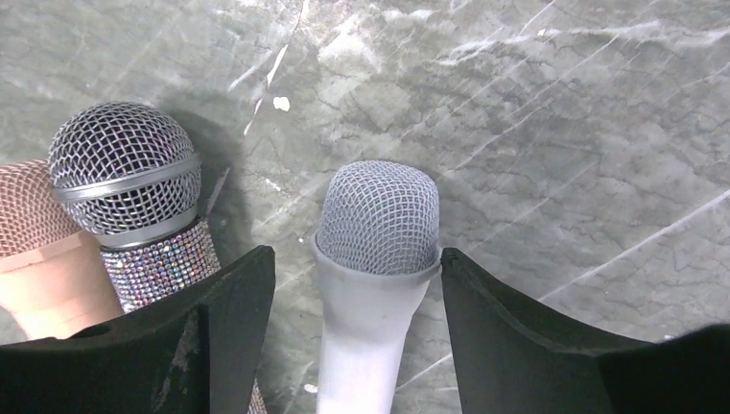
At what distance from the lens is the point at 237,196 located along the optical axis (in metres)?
0.187

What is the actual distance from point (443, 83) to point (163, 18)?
116 mm

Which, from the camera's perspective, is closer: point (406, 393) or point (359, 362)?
point (359, 362)

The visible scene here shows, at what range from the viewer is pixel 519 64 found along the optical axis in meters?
0.159

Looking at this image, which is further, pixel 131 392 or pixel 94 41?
pixel 94 41

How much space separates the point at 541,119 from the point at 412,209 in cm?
6.6

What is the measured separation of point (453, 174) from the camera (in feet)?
0.572

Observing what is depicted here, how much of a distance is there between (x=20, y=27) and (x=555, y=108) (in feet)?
0.732

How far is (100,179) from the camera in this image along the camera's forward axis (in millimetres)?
139

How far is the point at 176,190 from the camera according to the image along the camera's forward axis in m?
0.152

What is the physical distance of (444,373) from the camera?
0.204 m

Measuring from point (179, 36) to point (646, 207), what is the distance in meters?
0.205

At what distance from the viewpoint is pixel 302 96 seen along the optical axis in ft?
0.561

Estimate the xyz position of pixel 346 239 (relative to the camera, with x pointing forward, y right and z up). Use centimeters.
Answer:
(15.2, -0.7, -1.2)

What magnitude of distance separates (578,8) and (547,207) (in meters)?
0.078

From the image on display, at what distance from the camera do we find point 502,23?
6.12 inches

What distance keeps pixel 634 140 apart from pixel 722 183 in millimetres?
41

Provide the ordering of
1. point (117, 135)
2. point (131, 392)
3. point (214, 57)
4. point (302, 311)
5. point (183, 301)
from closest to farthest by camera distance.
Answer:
point (131, 392) < point (183, 301) < point (117, 135) < point (214, 57) < point (302, 311)

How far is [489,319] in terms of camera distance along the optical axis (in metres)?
0.085

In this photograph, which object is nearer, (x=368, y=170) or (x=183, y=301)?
(x=183, y=301)

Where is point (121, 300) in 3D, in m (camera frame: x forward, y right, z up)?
(0.162, -0.094, -0.036)

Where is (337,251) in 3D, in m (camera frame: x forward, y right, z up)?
(0.154, -0.010, -0.016)

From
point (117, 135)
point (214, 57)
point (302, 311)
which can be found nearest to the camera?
point (117, 135)
